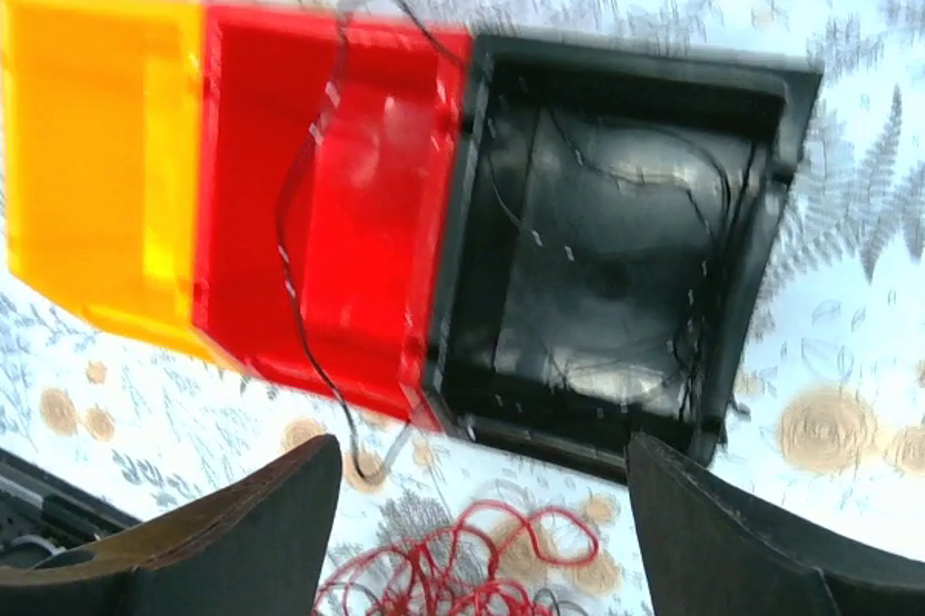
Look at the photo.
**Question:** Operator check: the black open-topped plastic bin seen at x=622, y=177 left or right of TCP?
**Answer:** right

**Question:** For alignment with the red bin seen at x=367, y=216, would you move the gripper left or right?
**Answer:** left

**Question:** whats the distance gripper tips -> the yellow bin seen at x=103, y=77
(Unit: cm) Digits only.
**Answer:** 32.9

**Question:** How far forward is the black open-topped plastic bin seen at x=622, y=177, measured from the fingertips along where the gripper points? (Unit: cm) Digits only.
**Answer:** 17.1

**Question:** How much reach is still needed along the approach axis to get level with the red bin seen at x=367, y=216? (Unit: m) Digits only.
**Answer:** 0.194

